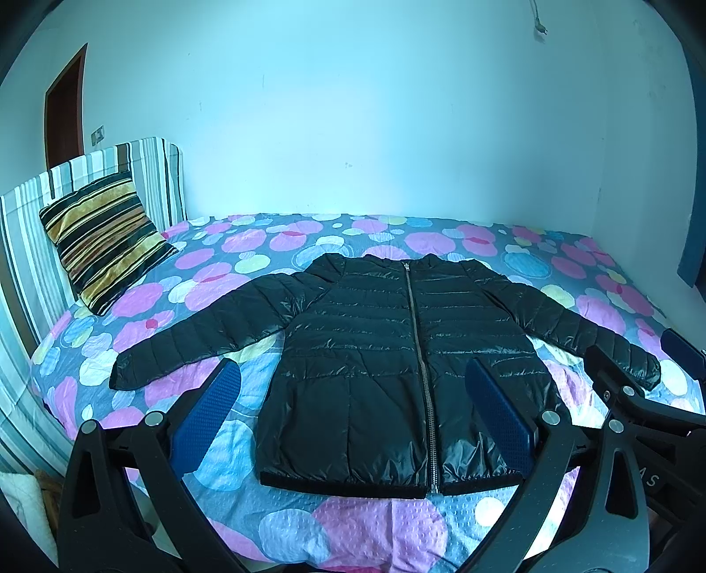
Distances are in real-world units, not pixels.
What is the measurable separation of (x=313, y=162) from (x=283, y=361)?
79.4 centimetres

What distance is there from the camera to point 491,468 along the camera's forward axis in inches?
8.20

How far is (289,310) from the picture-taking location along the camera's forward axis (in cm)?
48.5

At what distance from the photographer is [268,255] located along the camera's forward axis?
29.43 inches

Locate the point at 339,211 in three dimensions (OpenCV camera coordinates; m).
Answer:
(-0.053, -0.281, 1.022)

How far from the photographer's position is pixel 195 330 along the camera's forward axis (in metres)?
0.436

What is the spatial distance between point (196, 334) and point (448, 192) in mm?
913

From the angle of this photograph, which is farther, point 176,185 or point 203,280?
point 176,185

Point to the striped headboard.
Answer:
[27, 247]

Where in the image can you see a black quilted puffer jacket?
[375, 360]

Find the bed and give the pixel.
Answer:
(353, 529)

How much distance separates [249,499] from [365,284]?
442 mm

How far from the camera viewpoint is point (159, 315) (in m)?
0.495

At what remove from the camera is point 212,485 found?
0.700 ft

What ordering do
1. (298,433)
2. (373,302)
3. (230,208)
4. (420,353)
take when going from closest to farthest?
1. (298,433)
2. (420,353)
3. (373,302)
4. (230,208)

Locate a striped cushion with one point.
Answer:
(102,243)

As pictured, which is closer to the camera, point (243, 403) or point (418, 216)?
point (243, 403)

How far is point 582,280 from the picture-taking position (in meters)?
0.589

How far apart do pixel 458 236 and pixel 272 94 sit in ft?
2.768

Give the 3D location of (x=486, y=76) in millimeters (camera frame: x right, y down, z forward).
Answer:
(470, -740, 666)

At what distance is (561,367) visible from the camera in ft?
1.138
